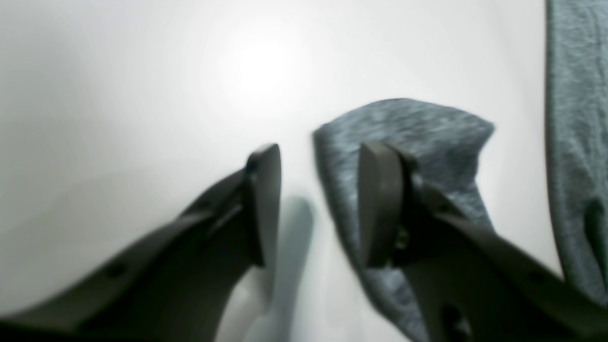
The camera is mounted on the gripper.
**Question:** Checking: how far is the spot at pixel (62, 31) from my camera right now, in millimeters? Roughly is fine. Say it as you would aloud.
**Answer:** One hundred eleven millimetres

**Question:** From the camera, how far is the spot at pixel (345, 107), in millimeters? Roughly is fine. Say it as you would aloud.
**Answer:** One hundred fifty-four millimetres

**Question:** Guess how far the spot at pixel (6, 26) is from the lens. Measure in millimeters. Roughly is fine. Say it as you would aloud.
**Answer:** One hundred five millimetres

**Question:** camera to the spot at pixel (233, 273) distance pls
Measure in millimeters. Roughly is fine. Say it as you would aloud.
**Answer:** Ninety-two millimetres

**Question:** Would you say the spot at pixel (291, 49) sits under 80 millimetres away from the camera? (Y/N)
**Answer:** N

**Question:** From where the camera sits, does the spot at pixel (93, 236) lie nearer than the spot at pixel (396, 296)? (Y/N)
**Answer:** Y

